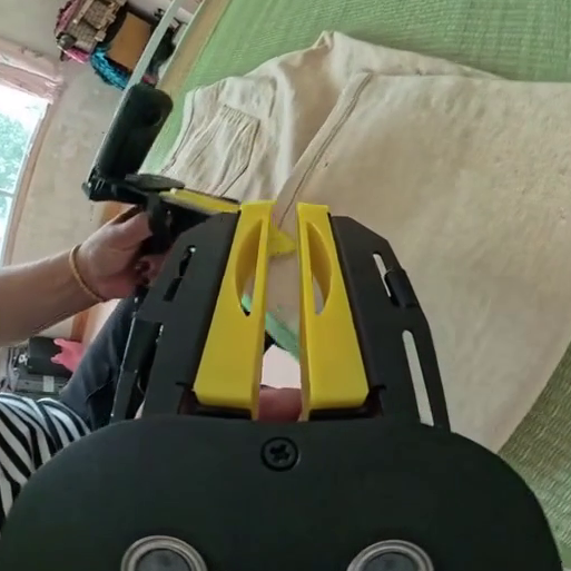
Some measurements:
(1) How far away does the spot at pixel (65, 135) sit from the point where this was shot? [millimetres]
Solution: 2500
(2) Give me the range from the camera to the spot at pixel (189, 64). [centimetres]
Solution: 73.4
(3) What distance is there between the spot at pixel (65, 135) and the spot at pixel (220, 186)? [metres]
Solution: 3.285
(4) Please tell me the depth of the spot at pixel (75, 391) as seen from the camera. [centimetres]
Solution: 41.7
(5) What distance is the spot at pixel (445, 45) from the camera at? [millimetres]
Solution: 219
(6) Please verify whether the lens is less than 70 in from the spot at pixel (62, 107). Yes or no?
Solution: No.
